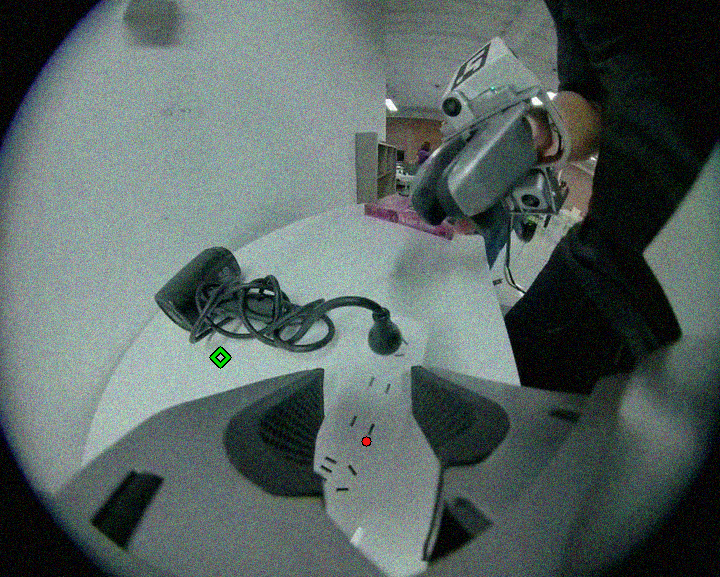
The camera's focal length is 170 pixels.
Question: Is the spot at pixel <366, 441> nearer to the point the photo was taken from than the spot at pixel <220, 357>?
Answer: yes

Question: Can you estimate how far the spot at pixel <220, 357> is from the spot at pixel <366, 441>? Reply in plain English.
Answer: About 17.3cm apart.

